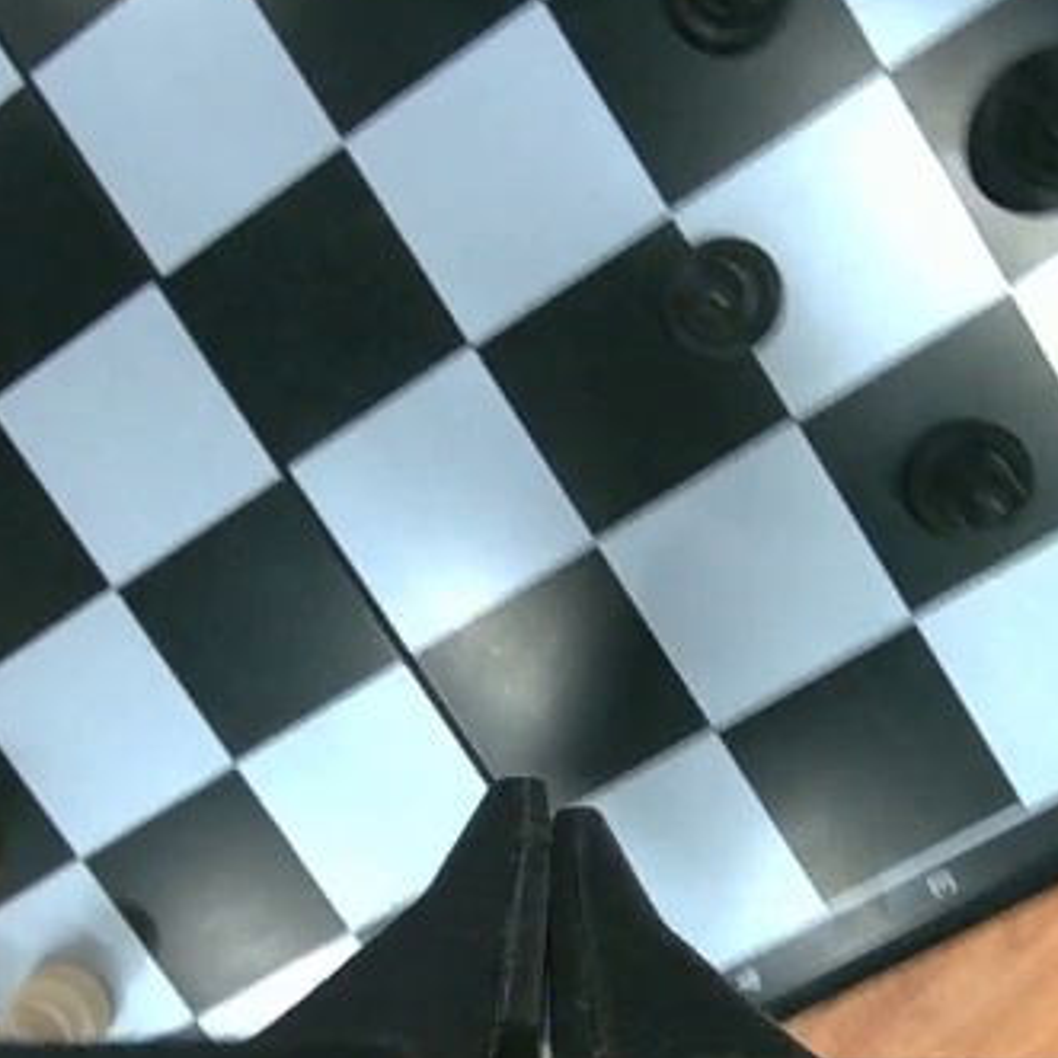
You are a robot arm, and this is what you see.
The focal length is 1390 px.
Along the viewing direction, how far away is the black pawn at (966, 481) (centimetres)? 18.0 cm
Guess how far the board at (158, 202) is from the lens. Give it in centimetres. 18.8 cm
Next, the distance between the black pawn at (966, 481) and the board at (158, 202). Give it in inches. 4.5 in
